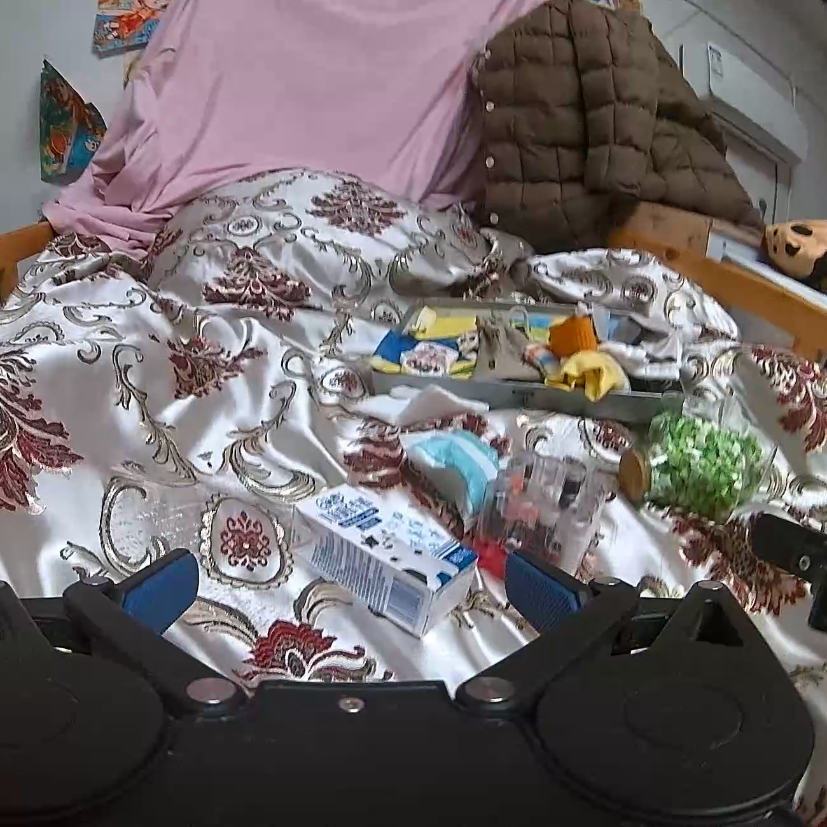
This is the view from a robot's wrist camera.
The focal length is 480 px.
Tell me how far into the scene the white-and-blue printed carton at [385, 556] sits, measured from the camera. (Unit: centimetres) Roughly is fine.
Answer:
27 cm
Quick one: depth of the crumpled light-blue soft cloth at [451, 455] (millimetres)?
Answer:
373 mm
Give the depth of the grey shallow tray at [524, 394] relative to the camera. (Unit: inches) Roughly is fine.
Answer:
19 in
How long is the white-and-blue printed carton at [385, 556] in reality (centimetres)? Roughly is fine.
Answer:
12 cm
